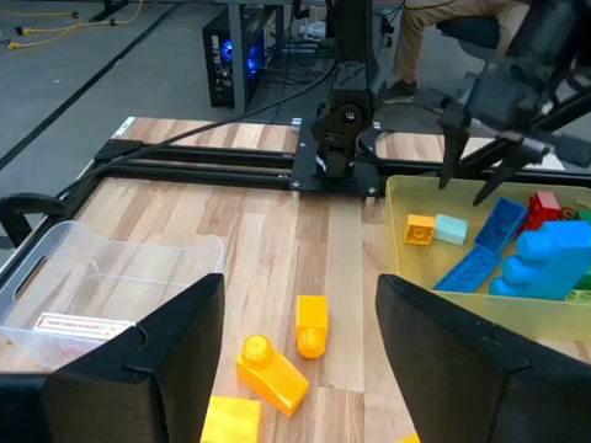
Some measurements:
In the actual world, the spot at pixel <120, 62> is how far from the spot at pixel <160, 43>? The Euclidean distance from the spot at pixel <120, 62> to the spot at pixel <160, 43> measures 43.8cm.
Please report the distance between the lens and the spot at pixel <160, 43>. In camera coordinates, the spot at pixel <160, 43> has a depth of 326.7cm.
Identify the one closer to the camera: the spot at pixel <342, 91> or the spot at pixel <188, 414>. Weighing the spot at pixel <342, 91> against the spot at pixel <188, 414> for camera distance, the nearer is the spot at pixel <188, 414>.
